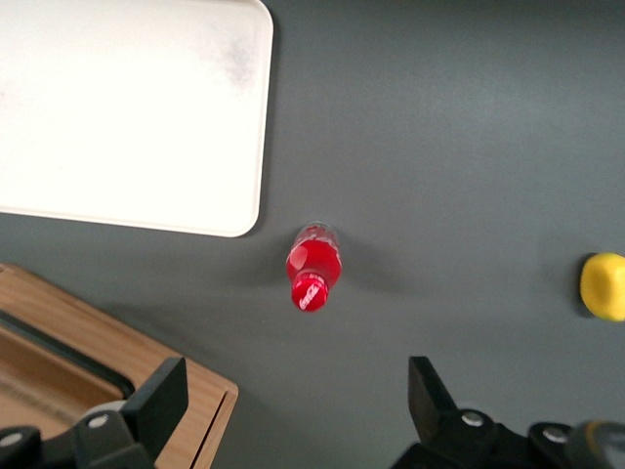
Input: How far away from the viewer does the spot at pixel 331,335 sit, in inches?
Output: 19.0 in.
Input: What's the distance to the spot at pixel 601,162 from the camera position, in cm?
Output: 43.8 cm.
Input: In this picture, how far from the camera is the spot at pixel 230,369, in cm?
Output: 49.2 cm.
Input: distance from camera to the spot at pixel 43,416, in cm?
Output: 32.0 cm.
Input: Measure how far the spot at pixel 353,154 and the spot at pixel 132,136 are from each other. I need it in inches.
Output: 10.2 in.
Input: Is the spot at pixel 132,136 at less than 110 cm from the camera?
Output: Yes.
